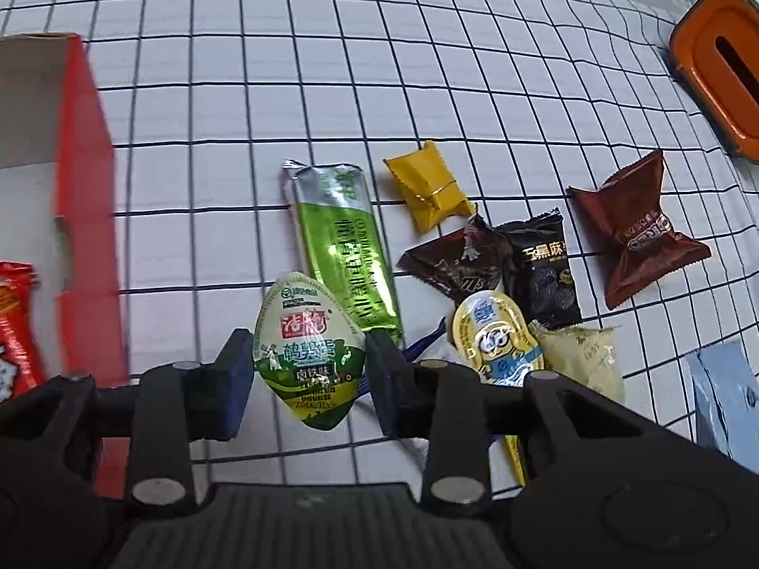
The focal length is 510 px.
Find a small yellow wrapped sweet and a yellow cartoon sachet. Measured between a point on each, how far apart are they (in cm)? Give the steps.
Small yellow wrapped sweet: pixel (427, 186), depth ≈ 30.2 cm
Yellow cartoon sachet: pixel (495, 338), depth ≈ 27.7 cm
Offset in the image plane ≈ 9.6 cm
Depth offset = 30.2 - 27.7 = 2.5 cm
Total distance = sqrt(offset in the image plane^2 + depth offset^2) = sqrt(9.6^2 + 2.5^2) = 9.9 cm
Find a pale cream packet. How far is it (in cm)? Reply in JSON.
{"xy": [587, 359], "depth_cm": 25.3}
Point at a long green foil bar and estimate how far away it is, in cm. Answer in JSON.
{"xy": [349, 243], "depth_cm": 28.0}
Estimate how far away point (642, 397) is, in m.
0.291
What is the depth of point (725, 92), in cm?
40.4
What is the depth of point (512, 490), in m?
0.249
